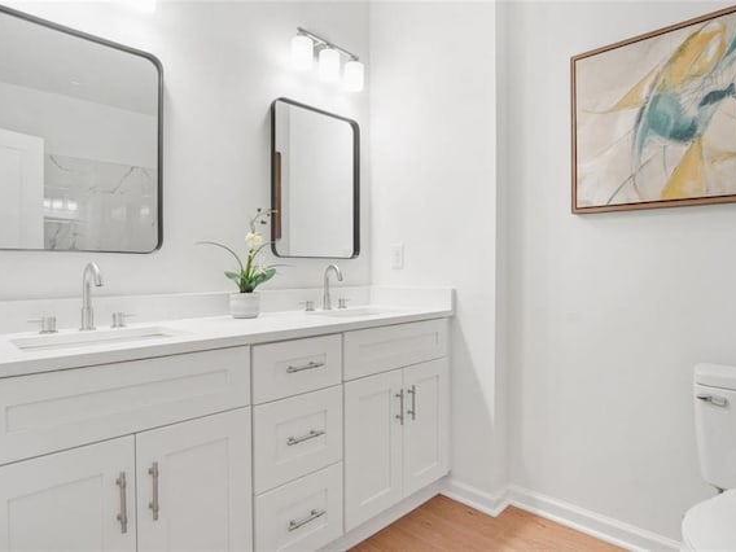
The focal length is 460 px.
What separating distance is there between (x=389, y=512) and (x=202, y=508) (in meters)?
0.91

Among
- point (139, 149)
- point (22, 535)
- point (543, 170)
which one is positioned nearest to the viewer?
point (22, 535)

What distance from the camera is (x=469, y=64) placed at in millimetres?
2063

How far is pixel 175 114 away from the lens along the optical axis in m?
1.73

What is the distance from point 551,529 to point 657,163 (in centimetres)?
148

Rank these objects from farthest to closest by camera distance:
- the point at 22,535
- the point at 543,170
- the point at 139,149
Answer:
the point at 543,170
the point at 139,149
the point at 22,535

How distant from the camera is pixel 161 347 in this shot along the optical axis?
3.75ft

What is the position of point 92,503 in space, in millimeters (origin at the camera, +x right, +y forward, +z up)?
(-631, 1053, -521)

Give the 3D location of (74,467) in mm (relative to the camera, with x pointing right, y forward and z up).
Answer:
(-653, 1023, -425)

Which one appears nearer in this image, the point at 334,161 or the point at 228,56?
the point at 228,56

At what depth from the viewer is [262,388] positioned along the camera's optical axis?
136cm

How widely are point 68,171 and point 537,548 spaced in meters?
2.12

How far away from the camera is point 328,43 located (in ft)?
7.20

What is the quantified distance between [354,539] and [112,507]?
3.20 ft

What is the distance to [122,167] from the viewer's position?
5.21 feet

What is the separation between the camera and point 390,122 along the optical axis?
7.82 ft

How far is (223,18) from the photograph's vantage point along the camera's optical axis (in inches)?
73.5

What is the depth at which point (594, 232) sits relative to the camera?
72.0 inches

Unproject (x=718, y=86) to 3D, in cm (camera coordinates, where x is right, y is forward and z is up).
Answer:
(118, 153, 64)

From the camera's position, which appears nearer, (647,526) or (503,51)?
(647,526)

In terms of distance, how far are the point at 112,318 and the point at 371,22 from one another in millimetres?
1975

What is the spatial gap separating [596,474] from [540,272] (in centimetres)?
84

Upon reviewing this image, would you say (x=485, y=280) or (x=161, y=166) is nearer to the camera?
(x=161, y=166)
